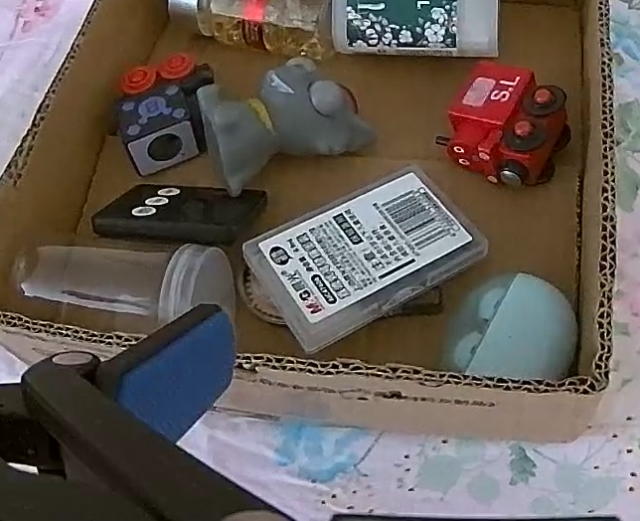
**Check: the cardboard box at (593, 99) nearer than 660mm to camera? Reply YES or NO.**
YES

**Distance of pixel (585, 32) from the lens?**
~347mm

**Judging from the image, how far is pixel (61, 343) from the cardboard box at (593, 99)?**
~238mm

**Tell me if pixel (582, 211) is nearer to the camera than 600mm. Reply YES or NO.**
YES

